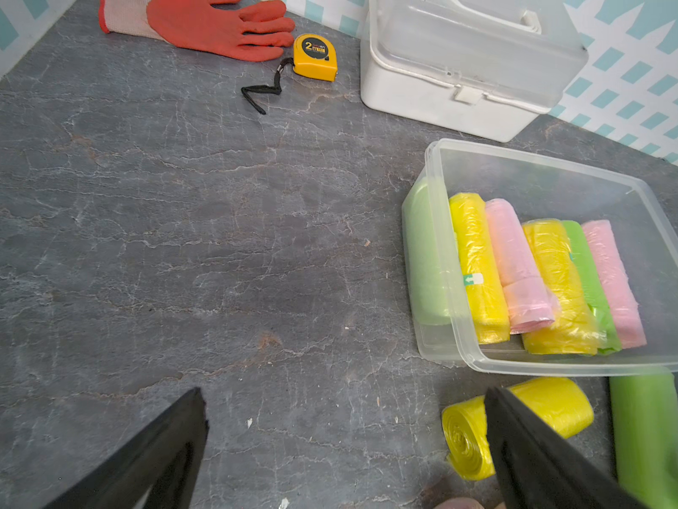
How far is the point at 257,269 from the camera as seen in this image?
27.4 centimetres

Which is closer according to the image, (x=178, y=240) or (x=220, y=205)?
(x=178, y=240)

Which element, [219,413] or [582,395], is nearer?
[219,413]

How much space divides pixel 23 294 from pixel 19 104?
0.599 ft

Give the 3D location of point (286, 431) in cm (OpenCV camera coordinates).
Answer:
(-4.2, 13.3, 23.3)

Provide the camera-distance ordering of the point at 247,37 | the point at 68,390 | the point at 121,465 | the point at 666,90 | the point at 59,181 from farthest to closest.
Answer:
1. the point at 666,90
2. the point at 247,37
3. the point at 59,181
4. the point at 68,390
5. the point at 121,465

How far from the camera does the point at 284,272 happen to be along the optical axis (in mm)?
280

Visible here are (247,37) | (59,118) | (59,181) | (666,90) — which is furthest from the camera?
(666,90)

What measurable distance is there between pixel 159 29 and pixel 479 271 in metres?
0.448

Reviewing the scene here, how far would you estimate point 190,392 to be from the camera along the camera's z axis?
0.306 feet

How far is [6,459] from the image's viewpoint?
18.9 cm

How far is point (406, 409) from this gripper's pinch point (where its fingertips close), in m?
0.194

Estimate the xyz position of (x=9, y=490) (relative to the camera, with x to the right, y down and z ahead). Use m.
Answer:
(-0.207, 0.139, 0.185)

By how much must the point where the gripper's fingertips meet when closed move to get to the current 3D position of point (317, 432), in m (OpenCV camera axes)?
(-0.019, 0.089, 0.142)

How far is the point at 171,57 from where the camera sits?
33.8 cm

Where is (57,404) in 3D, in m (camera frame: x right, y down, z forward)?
(-0.198, 0.099, 0.204)

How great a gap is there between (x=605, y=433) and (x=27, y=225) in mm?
584

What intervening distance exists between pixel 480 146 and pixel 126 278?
1.120ft

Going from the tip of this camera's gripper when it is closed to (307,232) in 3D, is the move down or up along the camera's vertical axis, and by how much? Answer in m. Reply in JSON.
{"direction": "up", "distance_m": 0.070}

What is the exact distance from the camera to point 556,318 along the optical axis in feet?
0.925

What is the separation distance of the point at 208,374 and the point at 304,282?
108 millimetres

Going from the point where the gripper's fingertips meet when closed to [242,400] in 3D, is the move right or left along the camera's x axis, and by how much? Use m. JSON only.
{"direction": "left", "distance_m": 0.079}

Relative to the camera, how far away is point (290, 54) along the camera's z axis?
15.35 inches

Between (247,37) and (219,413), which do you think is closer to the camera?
(219,413)

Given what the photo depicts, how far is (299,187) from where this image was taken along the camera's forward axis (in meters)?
0.318

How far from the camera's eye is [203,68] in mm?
344

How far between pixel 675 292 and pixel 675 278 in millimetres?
15
